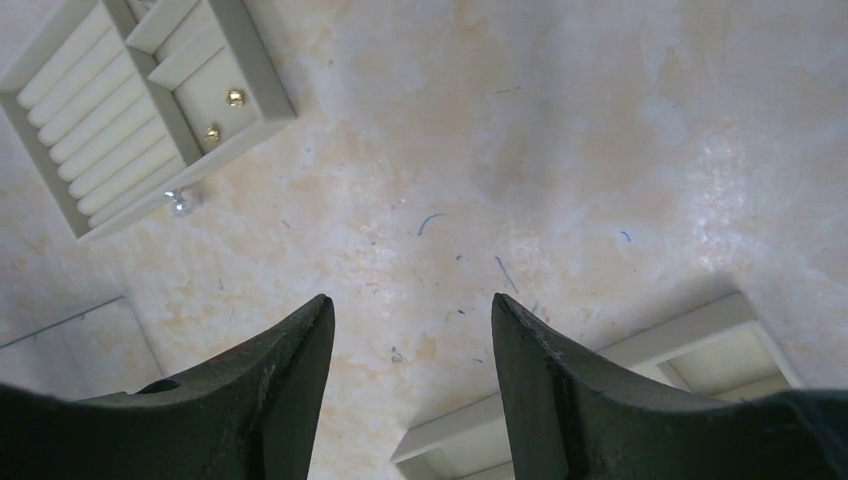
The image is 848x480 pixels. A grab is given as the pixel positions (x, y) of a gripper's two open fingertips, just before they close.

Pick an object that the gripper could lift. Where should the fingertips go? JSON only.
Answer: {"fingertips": [[631, 371], [784, 293]]}

